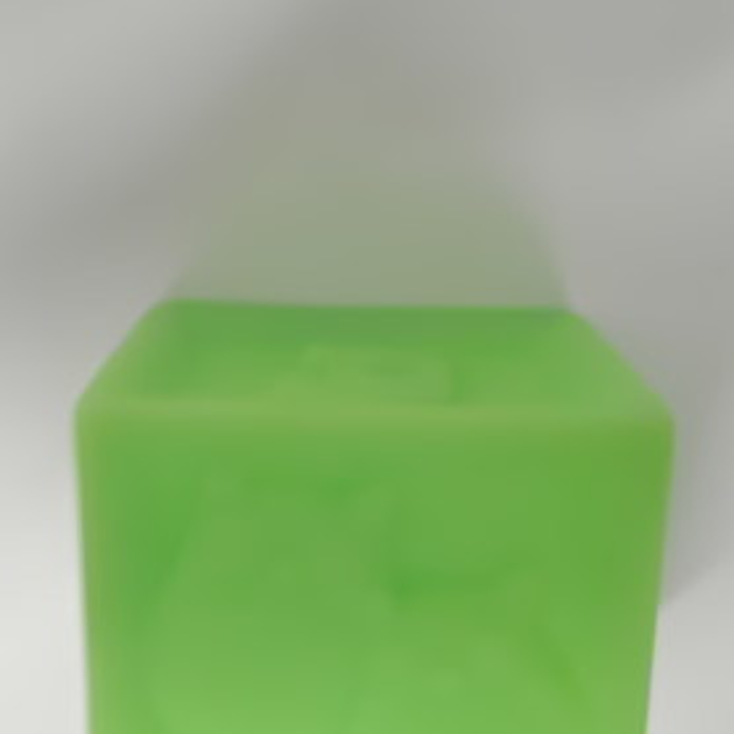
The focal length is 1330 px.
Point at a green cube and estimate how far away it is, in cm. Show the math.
Pixel: (376, 526)
Endpoints: (89, 608), (654, 619)
Apparent size = √((654 − 89)² + (619 − 608)²) = 565 px
True size ≈ 5.4 cm
Distance from the camera = focal length × true size ÷ apparent size = 1330 × 5.4 ÷ 565 = 12.7 cm
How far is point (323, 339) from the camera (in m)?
0.152
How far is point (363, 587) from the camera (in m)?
0.127
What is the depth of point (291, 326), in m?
0.158
